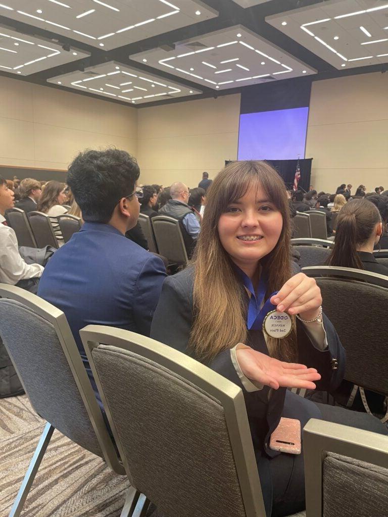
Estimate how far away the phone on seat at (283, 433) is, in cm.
98.8
